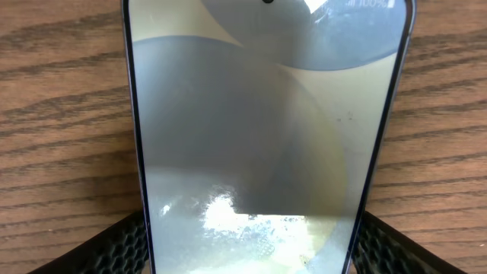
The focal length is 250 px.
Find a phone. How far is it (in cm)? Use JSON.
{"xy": [264, 75], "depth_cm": 6.7}
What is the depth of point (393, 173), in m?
0.09
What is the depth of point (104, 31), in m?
0.07
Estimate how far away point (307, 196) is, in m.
0.08
